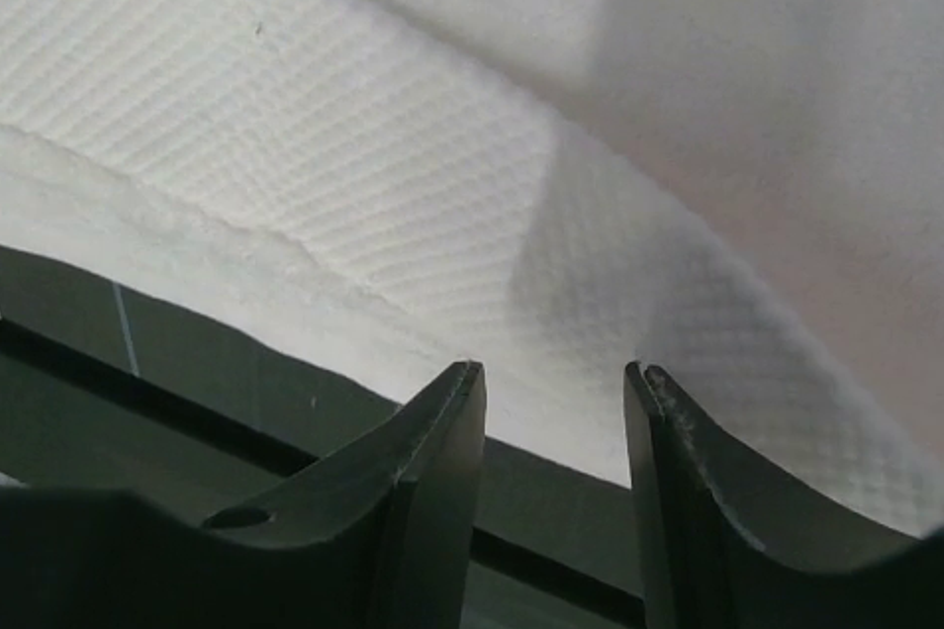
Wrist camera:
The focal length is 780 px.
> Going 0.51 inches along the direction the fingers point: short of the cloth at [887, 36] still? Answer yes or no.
yes
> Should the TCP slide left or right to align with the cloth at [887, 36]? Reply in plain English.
The cloth at [887, 36]? right.
